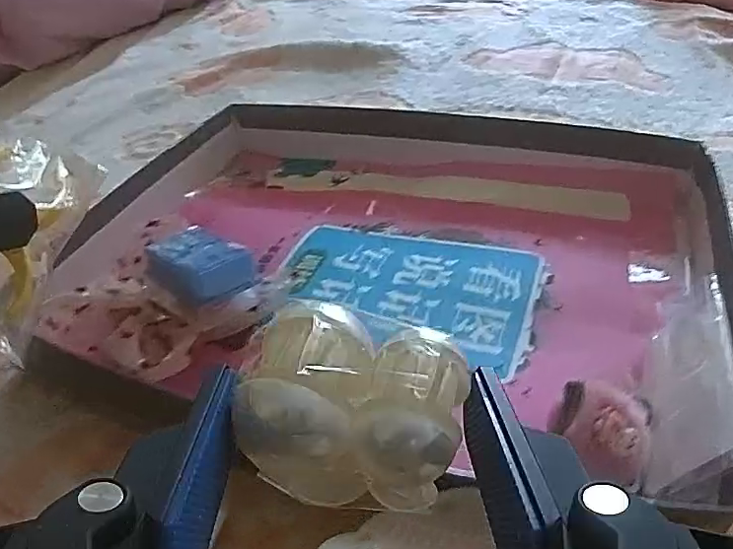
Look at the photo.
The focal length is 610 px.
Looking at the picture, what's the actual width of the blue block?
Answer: 40 mm
